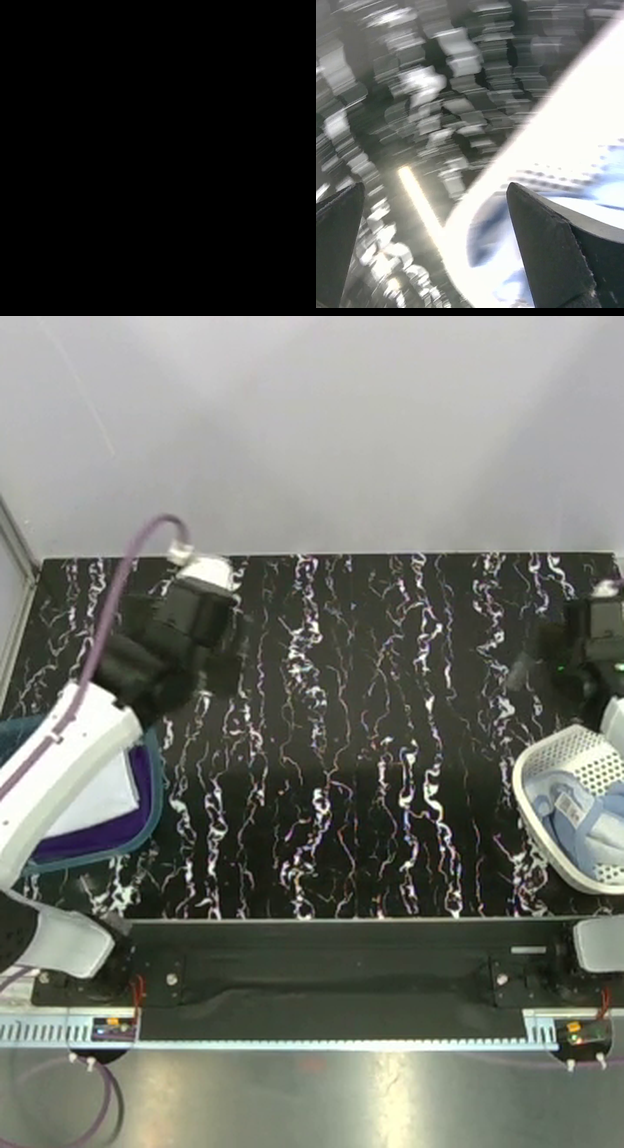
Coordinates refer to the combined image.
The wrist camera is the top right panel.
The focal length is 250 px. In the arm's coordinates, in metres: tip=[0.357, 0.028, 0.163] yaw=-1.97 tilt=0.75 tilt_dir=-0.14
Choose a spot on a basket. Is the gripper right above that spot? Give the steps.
Basket: at (456, 247)
Going straight down, the gripper lands at: (466, 154)
Gap right in the picture ~ 0.000 m
Gap up in the picture ~ -0.076 m
Picture right, in the arm's axes = (cos(yaw), sin(yaw)) = (cos(-1.97), sin(-1.97)) = (-0.389, -0.921)
Picture up, in the arm's axes = (-sin(yaw), cos(yaw)) = (0.921, -0.389)
Move = gap right * picture right + gap up * picture up = 0.000 * (-0.389, -0.921) + (-0.076) * (0.921, -0.389) = (-0.070, 0.030) m
Target = tip + move = (0.357, 0.028) + (-0.070, 0.030) = (0.287, 0.058) m
Distance to move = sqrt((-0.070)**2 + 0.030**2) = 0.076 m
Lined up (within 0.02 m)? 0.076 >= 0.02, so no
